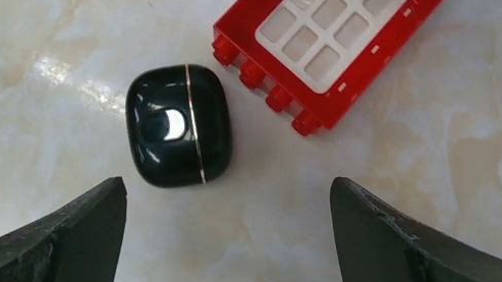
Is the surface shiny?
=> Yes, the surface is shiny and shows reflections.
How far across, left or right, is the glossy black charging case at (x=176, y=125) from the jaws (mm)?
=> With respect to the gripper tips, the lateral displacement of the glossy black charging case at (x=176, y=125) is 22 millimetres left.
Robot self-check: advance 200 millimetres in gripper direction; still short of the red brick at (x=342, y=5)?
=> No
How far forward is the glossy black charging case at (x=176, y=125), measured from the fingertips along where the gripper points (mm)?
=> The remaining forward travel before the fingers are even with the glossy black charging case at (x=176, y=125) is 40 millimetres.
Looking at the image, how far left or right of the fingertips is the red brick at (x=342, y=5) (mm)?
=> The lateral offset of the red brick at (x=342, y=5) from the gripper fingertips is 54 millimetres right.
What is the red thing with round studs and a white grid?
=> A plastic toy building piece
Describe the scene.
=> A glossy black rounded object with a thin gold-coloured line and a red plastic toy piece with a white grid lie on a shiny, pale marbled surface. The dark fingers of the gripper show at the lower left and right edges, with nothing held between them.
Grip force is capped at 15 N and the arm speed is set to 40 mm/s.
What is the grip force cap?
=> 15 N
